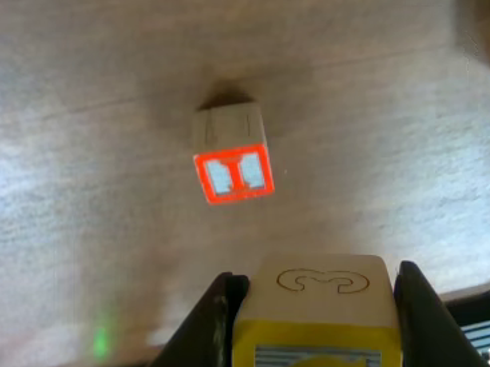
How much is the width of the red-edged cube near (231,150), in mm? A rough figure will do. Say it as you would aloud. -> twenty-nine millimetres
What is the real-world size of the red-edged cube near (231,150) at its longest, in mm? A rough figure will do. Say it as you would aloud. -> forty-three millimetres
Could you estimate how far the red-edged cube near (231,150) is from the camera, in mm? A rough figure will do. Say it as you would aloud. -> one hundred seventy-seven millimetres
